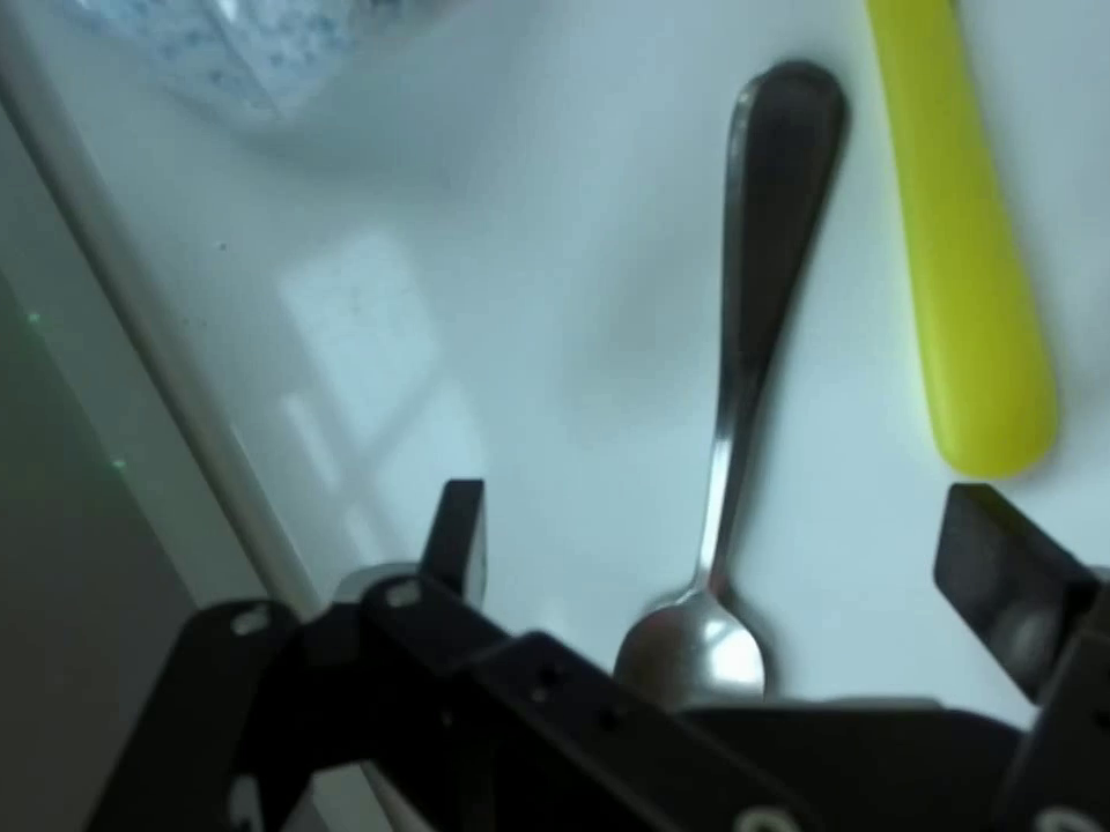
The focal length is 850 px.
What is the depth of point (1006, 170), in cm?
14.9
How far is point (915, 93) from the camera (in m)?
0.14
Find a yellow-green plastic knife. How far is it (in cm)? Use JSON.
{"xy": [984, 359], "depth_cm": 15.9}
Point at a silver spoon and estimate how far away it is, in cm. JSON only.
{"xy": [690, 660], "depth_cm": 19.7}
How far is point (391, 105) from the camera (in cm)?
16.2
